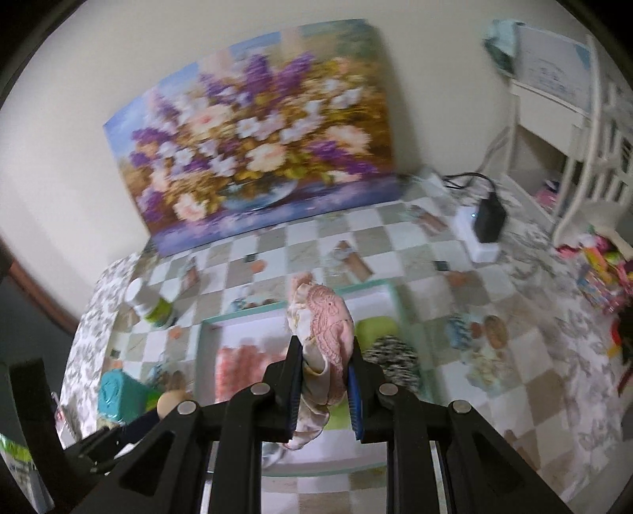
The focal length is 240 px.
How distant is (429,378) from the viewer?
0.840ft

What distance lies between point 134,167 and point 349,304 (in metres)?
0.538

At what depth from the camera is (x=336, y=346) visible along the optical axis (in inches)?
4.00

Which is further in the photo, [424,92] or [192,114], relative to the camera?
[424,92]

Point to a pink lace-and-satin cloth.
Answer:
[328,324]

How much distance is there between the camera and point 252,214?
1.579 feet

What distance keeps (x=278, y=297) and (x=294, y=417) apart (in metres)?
0.312

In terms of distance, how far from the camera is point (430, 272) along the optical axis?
0.345 metres

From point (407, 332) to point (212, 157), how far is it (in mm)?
454

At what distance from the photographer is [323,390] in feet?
0.337

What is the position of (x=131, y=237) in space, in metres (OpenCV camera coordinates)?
(-0.580, -0.125, 0.571)

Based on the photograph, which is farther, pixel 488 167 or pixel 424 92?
pixel 488 167

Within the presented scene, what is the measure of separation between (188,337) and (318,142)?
419 mm

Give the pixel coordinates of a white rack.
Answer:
[554,131]

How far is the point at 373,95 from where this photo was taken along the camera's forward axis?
34.0cm

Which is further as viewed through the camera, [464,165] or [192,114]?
[464,165]

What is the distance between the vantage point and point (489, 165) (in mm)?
462

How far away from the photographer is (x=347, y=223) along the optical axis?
451 mm

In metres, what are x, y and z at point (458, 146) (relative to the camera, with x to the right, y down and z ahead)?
(0.330, -0.317, 0.449)

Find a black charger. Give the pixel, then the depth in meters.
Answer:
(489,220), 0.285 meters
